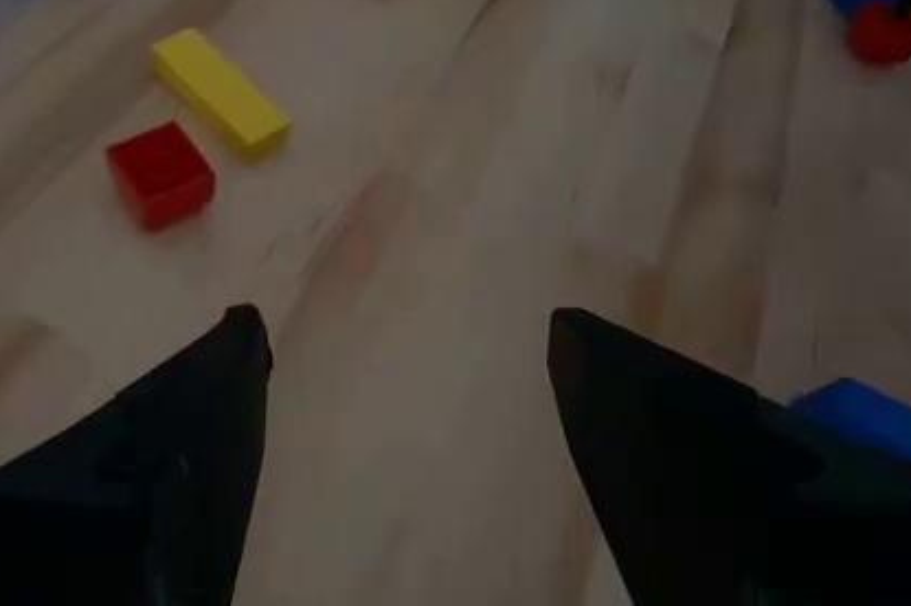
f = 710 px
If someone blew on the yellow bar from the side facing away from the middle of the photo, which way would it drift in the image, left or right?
right

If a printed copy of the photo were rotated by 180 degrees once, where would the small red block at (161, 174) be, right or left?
right

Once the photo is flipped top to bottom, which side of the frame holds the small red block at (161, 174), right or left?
left

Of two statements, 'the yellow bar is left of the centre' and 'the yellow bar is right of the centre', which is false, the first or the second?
the second

